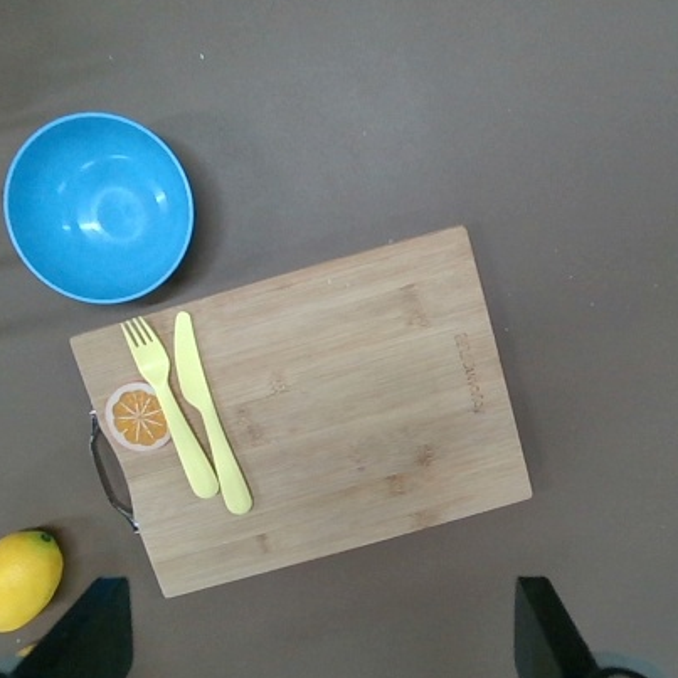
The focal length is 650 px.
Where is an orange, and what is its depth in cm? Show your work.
Location: (133, 413)
Endpoints: (119, 387), (150, 449)
Span in the image = √((150 − 119)² + (449 − 387)²) = 69 px
True span ≈ 5.6 cm
Distance from the camera = focal length × true span ÷ span in the image = 650 × 5.6 ÷ 69 = 52.8 cm
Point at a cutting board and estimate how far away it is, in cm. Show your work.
Location: (354, 370)
Endpoints: (122, 466), (499, 360)
Span in the image = √((499 − 122)² + (466 − 360)²) = 392 px
True span ≈ 32.1 cm
Distance from the camera = focal length × true span ÷ span in the image = 650 × 32.1 ÷ 392 = 53.2 cm
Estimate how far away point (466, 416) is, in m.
0.538
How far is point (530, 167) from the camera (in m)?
0.521
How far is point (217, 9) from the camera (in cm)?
49.6
